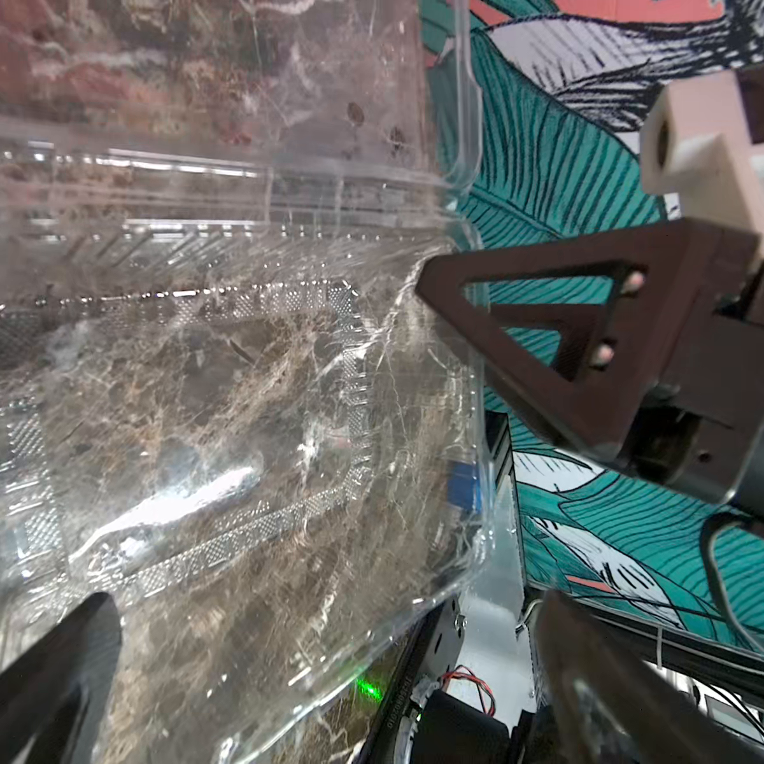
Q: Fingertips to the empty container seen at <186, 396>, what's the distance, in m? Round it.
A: 0.10 m
